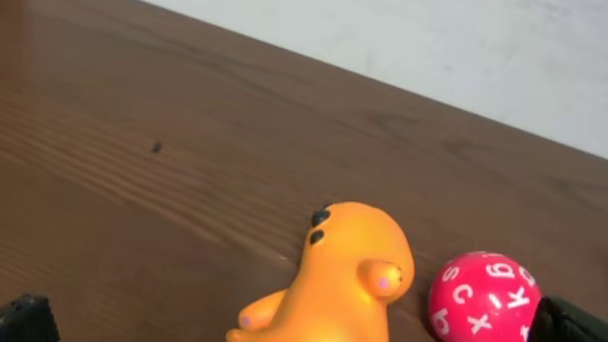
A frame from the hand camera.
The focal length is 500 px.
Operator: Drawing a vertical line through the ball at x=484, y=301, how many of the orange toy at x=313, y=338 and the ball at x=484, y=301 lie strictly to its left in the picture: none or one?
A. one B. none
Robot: A
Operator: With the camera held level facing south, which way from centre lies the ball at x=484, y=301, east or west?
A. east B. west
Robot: B
